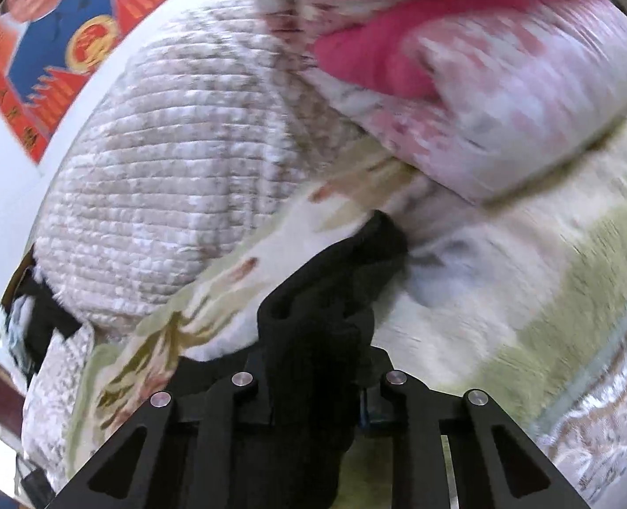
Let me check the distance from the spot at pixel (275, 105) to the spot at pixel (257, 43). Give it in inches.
5.2 inches.

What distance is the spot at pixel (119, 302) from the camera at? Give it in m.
0.553 metres.

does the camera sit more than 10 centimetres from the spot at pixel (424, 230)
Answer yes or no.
Yes.

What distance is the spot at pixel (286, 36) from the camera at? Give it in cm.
32.0 centimetres.

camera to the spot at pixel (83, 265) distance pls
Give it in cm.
52.3 centimetres.

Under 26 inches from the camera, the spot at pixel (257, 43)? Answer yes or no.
Yes.

